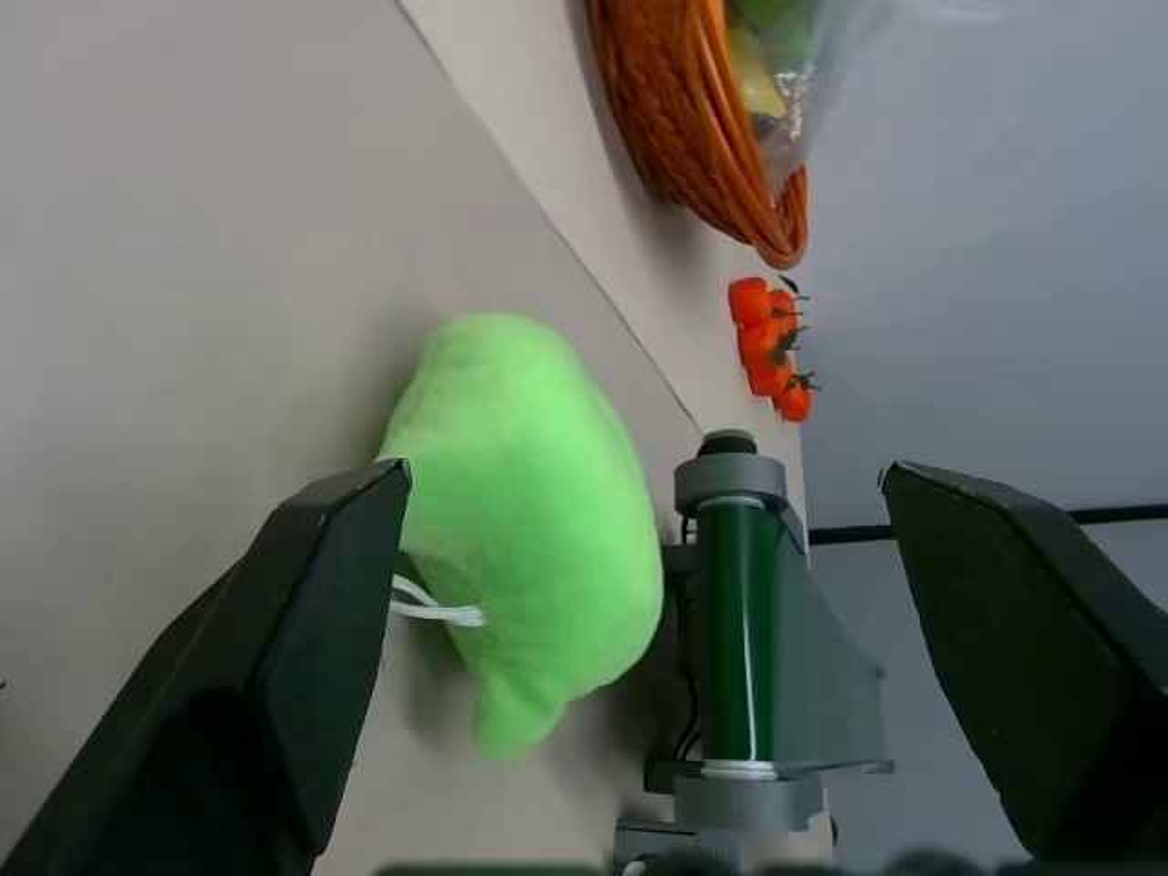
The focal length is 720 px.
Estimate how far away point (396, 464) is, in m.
0.098
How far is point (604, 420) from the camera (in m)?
0.167
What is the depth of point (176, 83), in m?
0.121
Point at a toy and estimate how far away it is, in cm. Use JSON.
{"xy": [528, 513], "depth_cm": 14.5}
